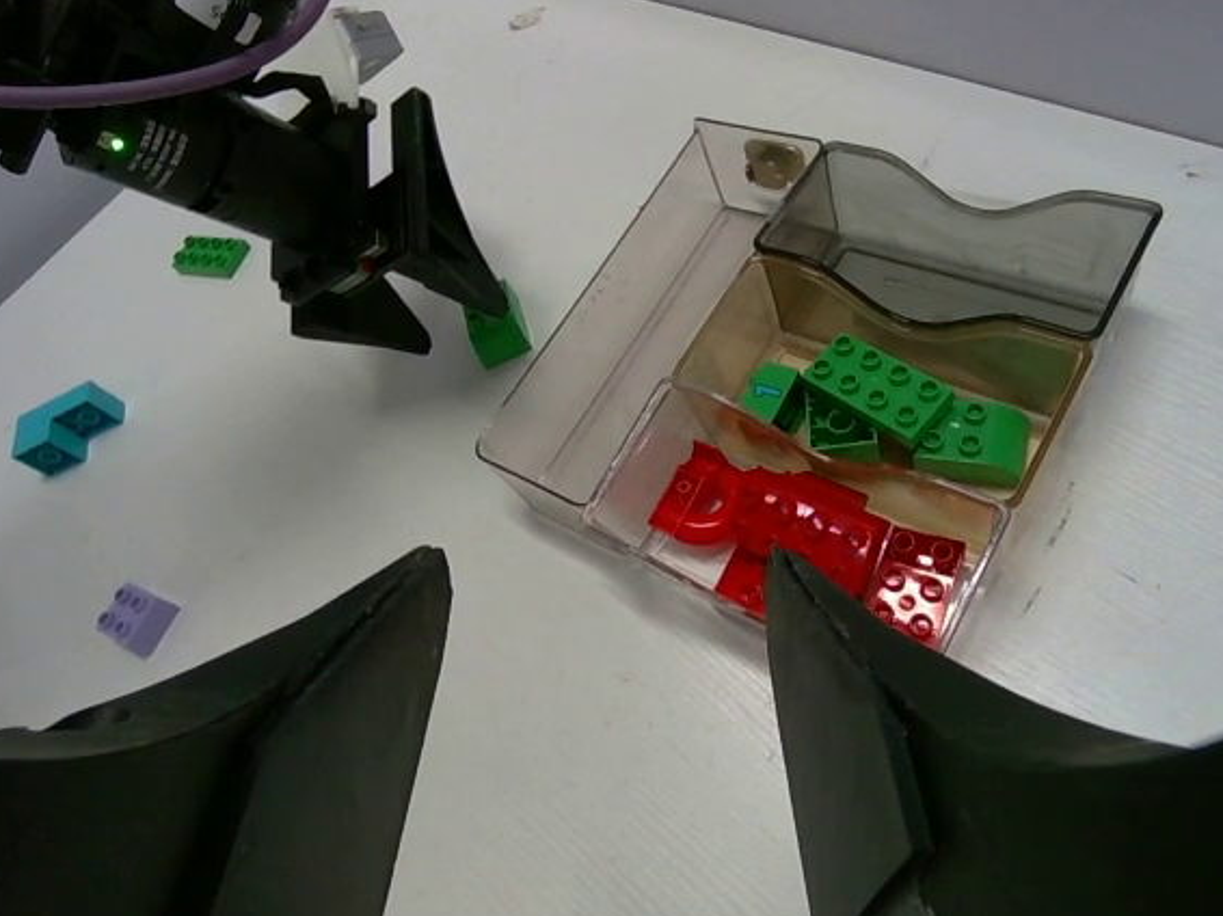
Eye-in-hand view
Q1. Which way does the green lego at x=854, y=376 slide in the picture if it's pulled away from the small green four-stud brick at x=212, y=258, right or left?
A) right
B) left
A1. A

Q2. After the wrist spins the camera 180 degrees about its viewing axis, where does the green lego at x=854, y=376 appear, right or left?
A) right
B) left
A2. B

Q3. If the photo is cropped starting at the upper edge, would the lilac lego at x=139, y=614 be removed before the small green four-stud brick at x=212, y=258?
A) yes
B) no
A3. B

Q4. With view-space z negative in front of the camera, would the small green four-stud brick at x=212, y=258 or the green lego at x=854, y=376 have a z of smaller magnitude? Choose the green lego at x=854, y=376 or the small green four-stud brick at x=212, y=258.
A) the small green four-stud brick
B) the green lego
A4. B

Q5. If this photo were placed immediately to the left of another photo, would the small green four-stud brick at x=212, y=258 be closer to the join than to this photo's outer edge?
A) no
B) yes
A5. A

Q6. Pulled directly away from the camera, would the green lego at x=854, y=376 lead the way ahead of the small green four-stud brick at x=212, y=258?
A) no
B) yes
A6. A

